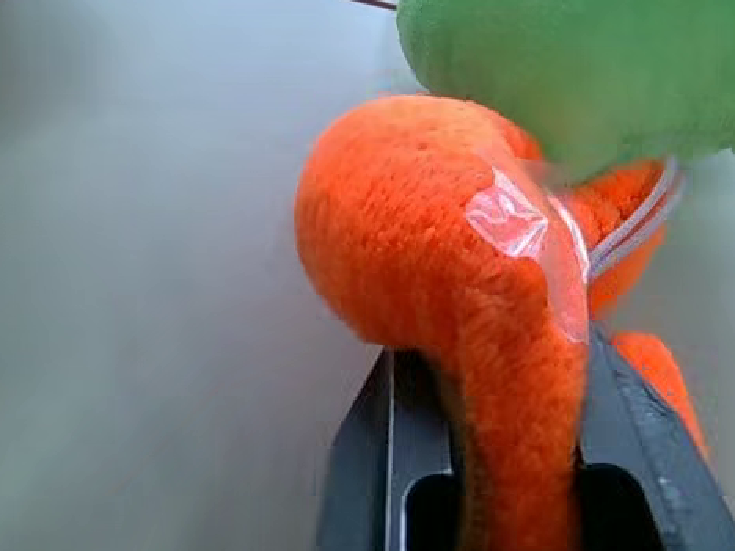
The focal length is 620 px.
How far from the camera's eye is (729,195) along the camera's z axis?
141mm

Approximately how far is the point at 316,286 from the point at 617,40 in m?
0.071

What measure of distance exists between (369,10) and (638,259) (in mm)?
100

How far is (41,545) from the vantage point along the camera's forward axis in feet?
0.338

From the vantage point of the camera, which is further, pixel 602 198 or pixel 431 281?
pixel 602 198

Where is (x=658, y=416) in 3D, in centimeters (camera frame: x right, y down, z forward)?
(3.1, 1.5, 6.4)

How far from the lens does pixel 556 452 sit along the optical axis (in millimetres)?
62

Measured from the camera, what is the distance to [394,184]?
0.245 ft

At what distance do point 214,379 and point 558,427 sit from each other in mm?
68

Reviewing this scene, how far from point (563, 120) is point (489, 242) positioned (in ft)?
0.173

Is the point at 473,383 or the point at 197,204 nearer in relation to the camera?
the point at 473,383

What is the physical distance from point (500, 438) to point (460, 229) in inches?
0.90

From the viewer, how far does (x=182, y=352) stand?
0.380ft

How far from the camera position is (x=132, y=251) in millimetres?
125

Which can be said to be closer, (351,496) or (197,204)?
(351,496)

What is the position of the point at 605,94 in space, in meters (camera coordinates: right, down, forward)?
(0.043, -0.033, 0.109)

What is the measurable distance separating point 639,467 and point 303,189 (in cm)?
5.5

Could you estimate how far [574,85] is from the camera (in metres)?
0.108

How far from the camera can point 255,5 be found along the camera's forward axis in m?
0.159

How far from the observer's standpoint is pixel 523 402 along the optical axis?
0.208 ft

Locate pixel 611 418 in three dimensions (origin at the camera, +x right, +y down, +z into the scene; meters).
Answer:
(0.026, 0.015, 0.064)
